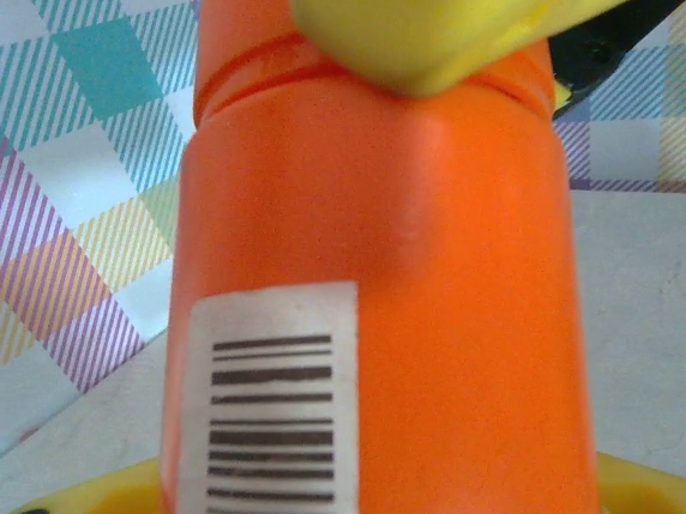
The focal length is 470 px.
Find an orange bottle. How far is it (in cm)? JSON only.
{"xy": [377, 398], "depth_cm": 4.8}
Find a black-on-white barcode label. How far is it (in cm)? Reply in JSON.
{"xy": [268, 476], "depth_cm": 4.8}
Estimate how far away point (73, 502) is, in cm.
6.4
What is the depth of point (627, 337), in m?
0.41
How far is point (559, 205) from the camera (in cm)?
6.1
